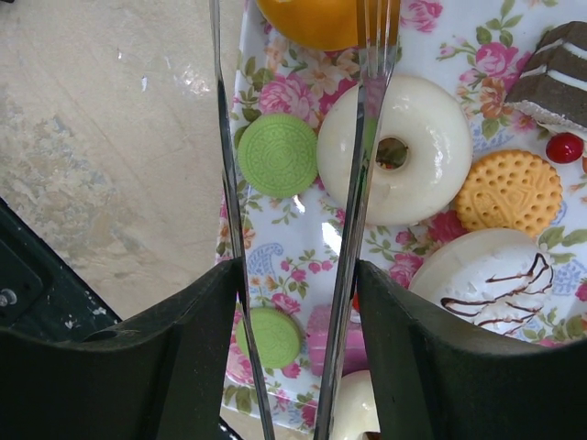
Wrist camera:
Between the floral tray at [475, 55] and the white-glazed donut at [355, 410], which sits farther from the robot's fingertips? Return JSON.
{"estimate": "floral tray"}
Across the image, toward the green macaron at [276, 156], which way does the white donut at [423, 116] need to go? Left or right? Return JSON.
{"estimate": "left"}
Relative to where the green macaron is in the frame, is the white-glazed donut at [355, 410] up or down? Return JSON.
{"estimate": "down"}
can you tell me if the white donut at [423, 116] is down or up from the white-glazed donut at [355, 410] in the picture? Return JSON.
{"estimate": "up"}
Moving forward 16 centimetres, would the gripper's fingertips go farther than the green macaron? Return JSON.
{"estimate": true}
